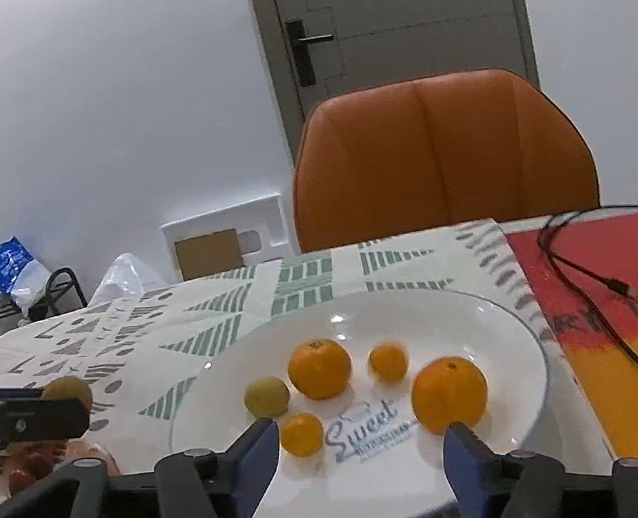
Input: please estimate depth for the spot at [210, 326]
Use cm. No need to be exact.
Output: 45 centimeters.
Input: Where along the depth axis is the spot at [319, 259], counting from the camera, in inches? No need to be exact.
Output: 21 inches.
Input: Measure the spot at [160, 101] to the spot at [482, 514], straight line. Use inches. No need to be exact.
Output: 71 inches.
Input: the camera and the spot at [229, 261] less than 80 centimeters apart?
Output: No.
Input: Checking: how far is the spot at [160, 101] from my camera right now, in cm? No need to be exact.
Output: 169 centimeters.
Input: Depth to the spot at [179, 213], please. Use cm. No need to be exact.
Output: 183 centimeters.
